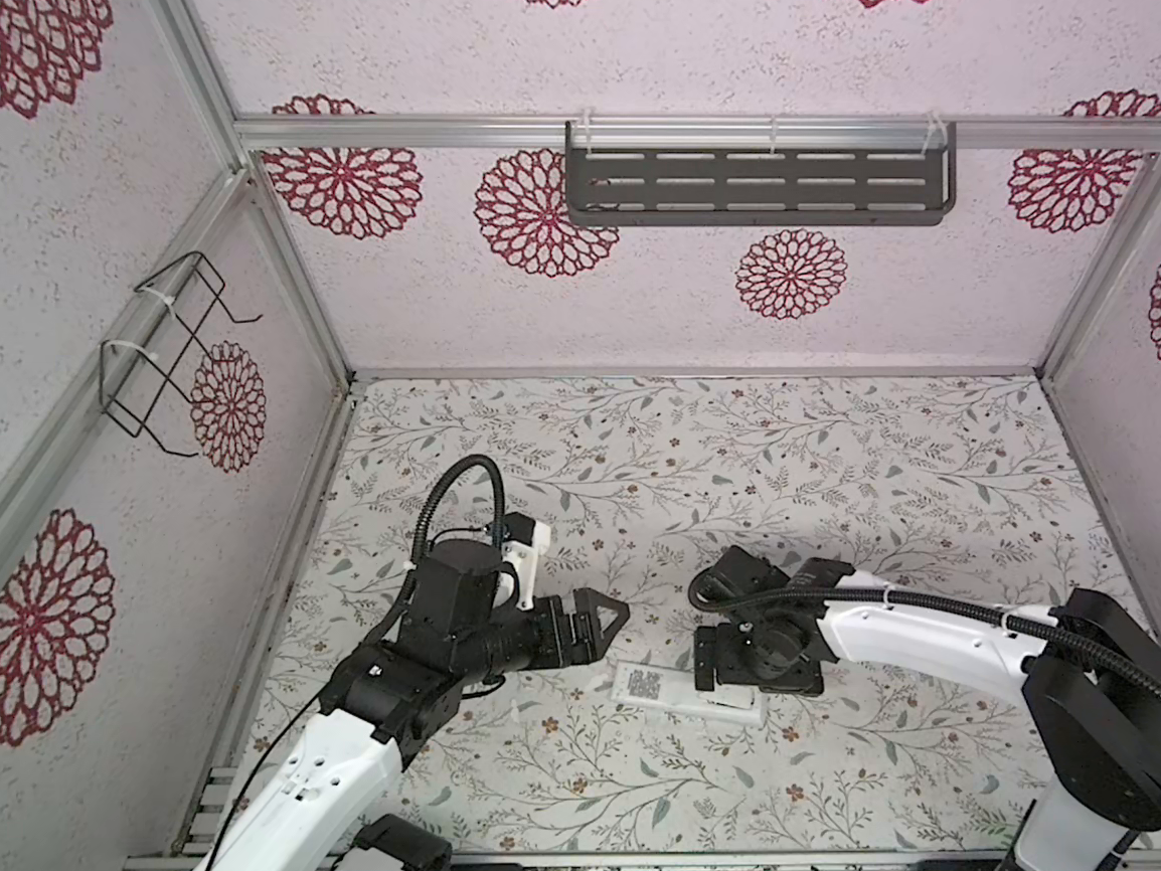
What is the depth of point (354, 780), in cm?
49.9
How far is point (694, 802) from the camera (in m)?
0.818
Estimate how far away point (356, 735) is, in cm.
51.6
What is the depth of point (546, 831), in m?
0.802
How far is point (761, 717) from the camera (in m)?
0.860
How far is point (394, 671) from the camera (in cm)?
55.9
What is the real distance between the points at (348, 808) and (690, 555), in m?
0.584
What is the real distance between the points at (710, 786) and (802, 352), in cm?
71.4
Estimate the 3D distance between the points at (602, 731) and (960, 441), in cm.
69.1
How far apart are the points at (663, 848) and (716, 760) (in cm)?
10.7
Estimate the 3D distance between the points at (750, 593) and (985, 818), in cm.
39.2
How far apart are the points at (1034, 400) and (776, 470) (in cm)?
45.7
